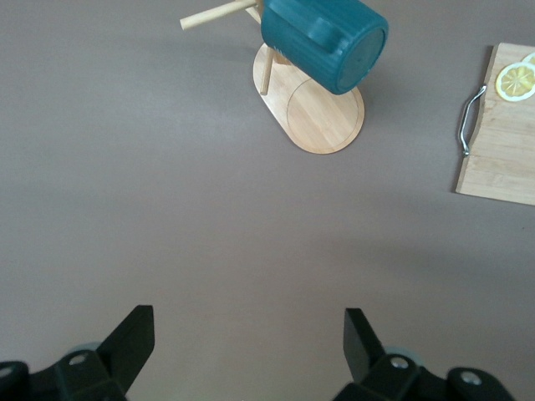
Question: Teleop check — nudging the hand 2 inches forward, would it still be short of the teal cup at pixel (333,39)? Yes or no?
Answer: yes

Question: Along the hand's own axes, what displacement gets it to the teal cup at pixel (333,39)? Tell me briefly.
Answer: You'd move 6.3 centimeters right, 19.1 centimeters up and 12.5 centimeters forward.

